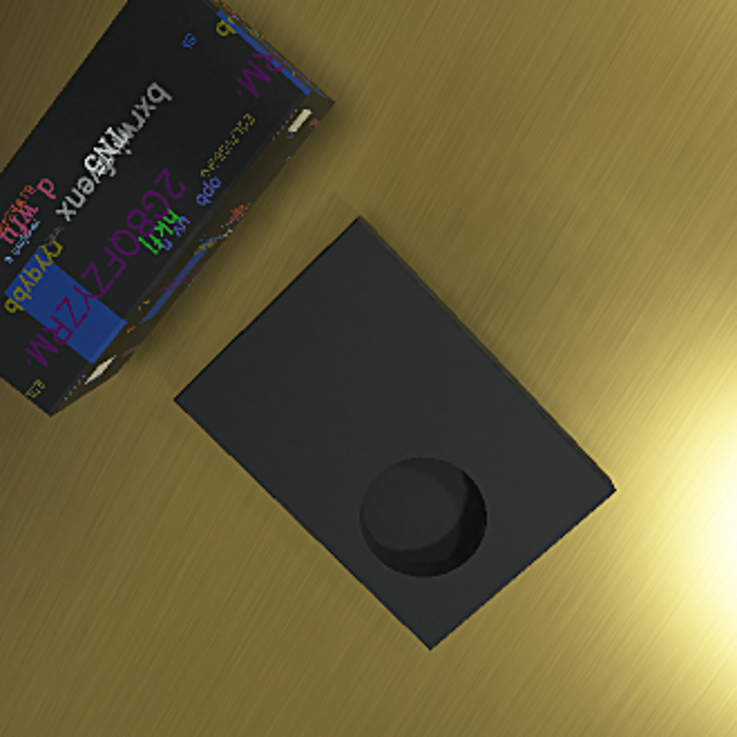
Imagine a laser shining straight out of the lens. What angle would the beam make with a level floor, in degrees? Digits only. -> 78
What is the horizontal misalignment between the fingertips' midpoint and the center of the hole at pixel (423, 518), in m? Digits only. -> 0.016
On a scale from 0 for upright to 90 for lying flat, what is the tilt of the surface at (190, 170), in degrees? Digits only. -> 90
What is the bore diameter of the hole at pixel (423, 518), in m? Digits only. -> 0.027
